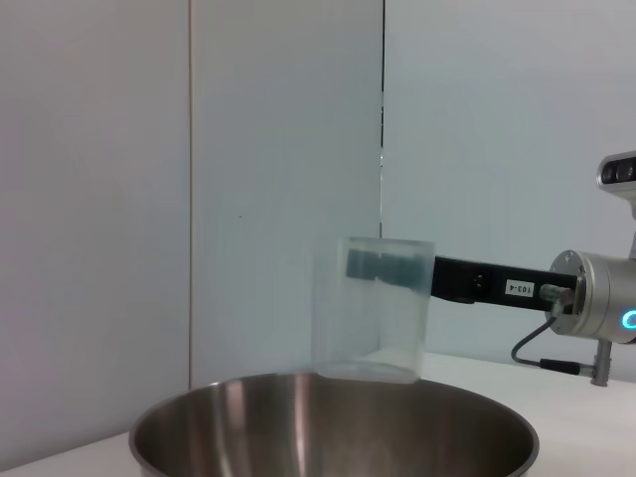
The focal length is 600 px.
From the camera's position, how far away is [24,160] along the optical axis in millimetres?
498

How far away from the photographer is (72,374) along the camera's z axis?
54.0 centimetres

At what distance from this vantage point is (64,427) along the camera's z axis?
53.5 cm

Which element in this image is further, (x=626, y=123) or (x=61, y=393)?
(x=626, y=123)

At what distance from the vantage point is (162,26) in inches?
23.92

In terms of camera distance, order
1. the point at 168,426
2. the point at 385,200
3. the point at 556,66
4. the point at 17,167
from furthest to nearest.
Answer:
the point at 385,200 > the point at 556,66 > the point at 17,167 > the point at 168,426

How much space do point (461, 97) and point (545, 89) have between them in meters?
0.115

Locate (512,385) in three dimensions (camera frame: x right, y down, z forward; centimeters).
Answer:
(24.5, 17.6, 74.4)

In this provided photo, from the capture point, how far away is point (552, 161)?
0.804 m

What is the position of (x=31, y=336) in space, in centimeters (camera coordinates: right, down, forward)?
(-23.3, 7.9, 50.9)

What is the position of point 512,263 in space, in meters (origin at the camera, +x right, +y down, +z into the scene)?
(0.276, 0.031, 0.836)

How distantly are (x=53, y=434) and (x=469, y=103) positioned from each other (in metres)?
0.671

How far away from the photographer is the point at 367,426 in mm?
421

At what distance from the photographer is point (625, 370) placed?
764 mm

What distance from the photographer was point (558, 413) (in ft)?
2.092

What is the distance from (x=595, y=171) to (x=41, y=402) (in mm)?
679

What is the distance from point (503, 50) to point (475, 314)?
1.215 ft

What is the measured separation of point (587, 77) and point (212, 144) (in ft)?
1.590

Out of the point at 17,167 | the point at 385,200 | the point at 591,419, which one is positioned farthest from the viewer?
the point at 385,200

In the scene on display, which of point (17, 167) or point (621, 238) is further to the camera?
point (621, 238)

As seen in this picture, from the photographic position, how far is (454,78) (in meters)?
0.882

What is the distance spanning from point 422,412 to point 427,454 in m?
0.027
